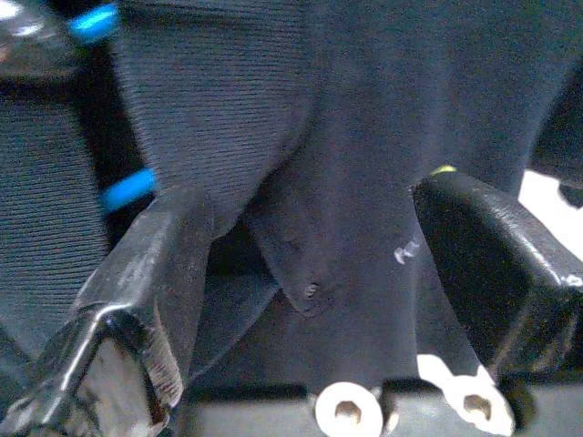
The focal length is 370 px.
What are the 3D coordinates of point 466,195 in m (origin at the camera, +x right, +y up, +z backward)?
(0.037, 0.004, -0.076)

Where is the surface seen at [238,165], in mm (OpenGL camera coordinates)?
(-15, 14, -102)

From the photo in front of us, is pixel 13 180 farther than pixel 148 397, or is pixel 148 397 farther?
pixel 13 180

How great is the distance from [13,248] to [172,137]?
0.049 meters

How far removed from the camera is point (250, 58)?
93mm

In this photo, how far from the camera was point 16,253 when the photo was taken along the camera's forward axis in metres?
0.093

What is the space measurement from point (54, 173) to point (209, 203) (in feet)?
0.131

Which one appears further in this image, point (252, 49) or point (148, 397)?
point (252, 49)

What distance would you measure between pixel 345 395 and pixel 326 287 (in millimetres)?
117

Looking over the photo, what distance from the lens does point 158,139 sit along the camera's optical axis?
91mm

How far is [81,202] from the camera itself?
3.65 inches

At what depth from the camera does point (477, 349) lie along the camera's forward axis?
0.070 m

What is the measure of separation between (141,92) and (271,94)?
33 mm

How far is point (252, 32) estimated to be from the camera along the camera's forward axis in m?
0.090

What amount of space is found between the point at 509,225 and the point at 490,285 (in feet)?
0.038

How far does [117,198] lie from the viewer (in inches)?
3.96

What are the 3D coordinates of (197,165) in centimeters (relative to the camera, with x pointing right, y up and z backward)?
(-2.5, 1.3, -9.6)

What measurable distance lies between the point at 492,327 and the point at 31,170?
0.108 metres

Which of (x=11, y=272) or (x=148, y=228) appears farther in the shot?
(x=11, y=272)

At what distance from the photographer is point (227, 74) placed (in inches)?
3.63

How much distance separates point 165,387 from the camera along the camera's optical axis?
0.207 feet
